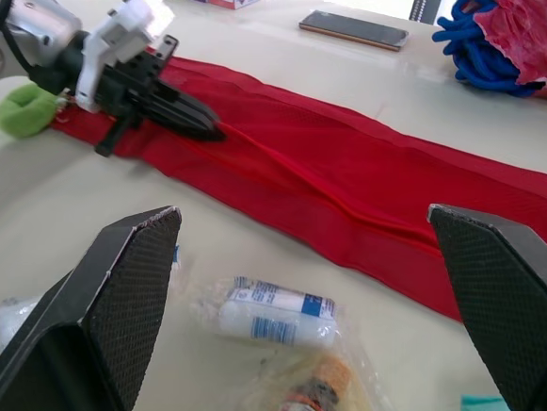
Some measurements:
> How much farther from the viewer is point (531, 82) than point (116, 368), in centimetres? Answer in JSON.
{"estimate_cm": 33.3}
> What's the z-distance of point (61, 90) from the camera, in centimetres? Answer in JSON.
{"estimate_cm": 29.0}
> What is the distance between the camera and point (104, 111), in centimetres? Answer in JSON.
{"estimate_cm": 29.6}
> Estimate the camera's range to point (400, 253). Use centimetres. Answer in JSON.
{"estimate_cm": 23.9}
